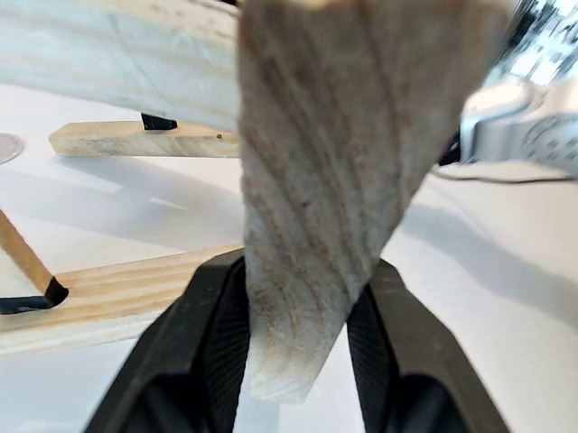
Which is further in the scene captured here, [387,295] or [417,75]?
[387,295]

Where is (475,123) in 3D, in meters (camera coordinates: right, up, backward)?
(0.159, 0.100, -0.241)

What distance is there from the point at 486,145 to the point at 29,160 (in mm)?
422

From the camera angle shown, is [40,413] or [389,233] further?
[40,413]

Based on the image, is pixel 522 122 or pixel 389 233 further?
pixel 522 122

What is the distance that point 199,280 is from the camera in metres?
0.07

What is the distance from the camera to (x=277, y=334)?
79 millimetres

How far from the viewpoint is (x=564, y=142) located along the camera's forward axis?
0.687ft

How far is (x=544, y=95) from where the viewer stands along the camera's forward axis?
219mm

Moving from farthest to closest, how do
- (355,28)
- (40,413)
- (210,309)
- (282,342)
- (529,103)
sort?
1. (529,103)
2. (40,413)
3. (282,342)
4. (210,309)
5. (355,28)

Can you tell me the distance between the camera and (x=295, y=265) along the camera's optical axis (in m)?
0.06

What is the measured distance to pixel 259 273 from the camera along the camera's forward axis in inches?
2.58

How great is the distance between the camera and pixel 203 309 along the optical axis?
0.06m

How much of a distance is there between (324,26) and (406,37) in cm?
1.2

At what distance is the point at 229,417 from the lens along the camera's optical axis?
6.7 centimetres

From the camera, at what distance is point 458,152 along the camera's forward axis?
26.3 centimetres

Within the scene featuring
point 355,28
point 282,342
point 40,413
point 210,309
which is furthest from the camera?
point 40,413

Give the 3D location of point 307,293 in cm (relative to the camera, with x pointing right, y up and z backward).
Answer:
(0.3, -1.4, -6.7)

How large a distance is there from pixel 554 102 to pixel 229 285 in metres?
0.28

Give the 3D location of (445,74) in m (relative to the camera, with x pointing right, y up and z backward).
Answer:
(0.024, 0.025, -0.043)

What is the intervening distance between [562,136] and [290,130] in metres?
0.27

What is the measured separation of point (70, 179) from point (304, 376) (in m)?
0.28
